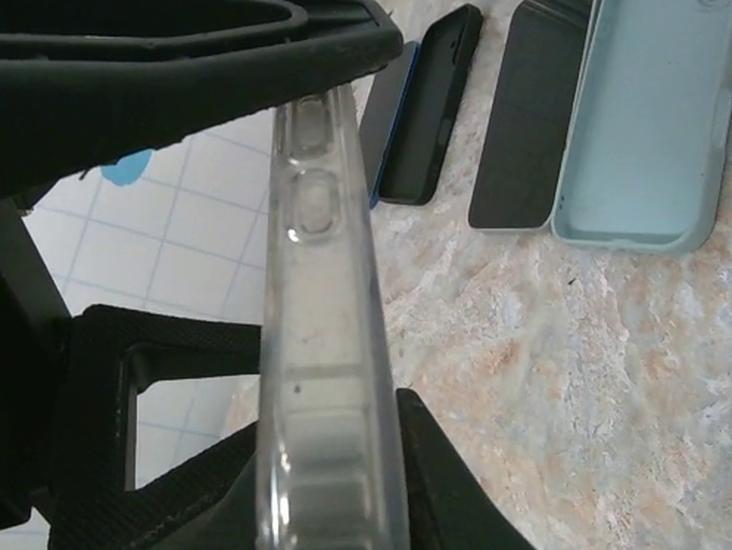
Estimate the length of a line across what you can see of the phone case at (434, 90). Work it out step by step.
Actual span ≈ 15.3 cm
Opposite edges: (402, 204), (458, 8)
Span in the image = √((458 − 402)² + (204 − 8)²) = 204 px
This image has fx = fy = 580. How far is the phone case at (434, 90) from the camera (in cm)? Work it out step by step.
Depth = focal length × actual span / span in the image = 580 × 15.3 / 204 = 43.5 cm
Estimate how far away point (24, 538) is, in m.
0.637
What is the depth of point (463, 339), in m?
0.320
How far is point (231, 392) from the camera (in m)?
0.713
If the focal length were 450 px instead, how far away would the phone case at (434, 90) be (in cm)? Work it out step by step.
Depth = focal length × actual span / span in the image = 450 × 15.3 / 204 = 33.8 cm
